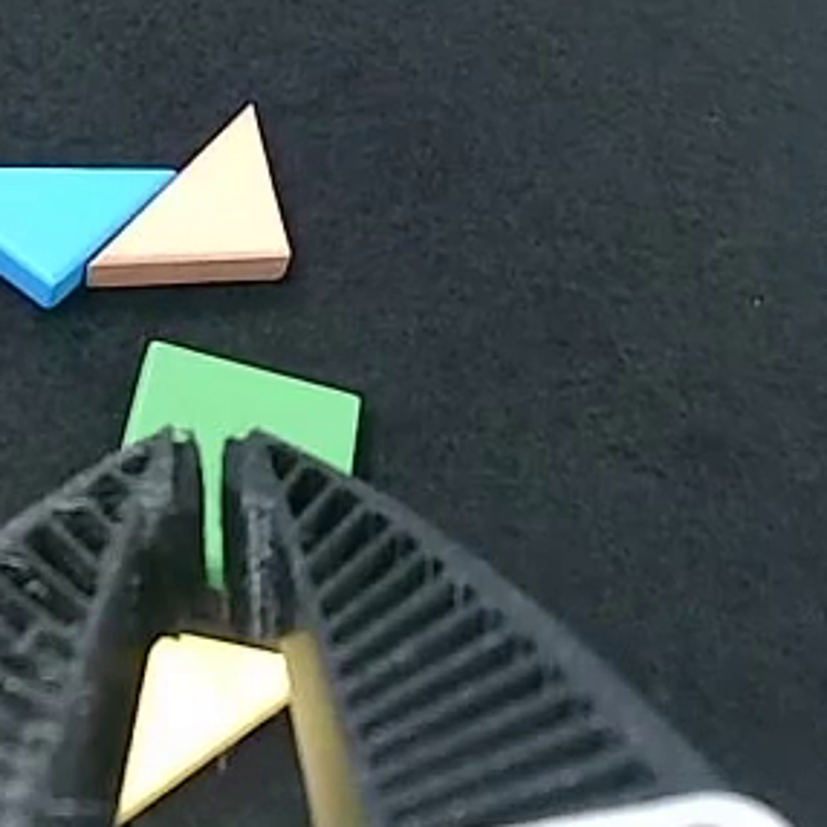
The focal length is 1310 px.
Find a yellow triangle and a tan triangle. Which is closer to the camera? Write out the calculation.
Yellow triangle: pixel (212, 692), depth: about 18.2 cm
Tan triangle: pixel (212, 229), depth: about 21.5 cm
Depths: 18.2 < 21.5
Closer to the camera: yellow triangle
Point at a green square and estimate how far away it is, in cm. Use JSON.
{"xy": [200, 391], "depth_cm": 19.7}
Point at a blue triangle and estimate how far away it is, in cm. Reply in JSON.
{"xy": [39, 224], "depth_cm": 20.8}
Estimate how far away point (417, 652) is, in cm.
9.9
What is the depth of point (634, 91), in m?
0.267
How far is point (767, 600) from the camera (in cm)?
21.2
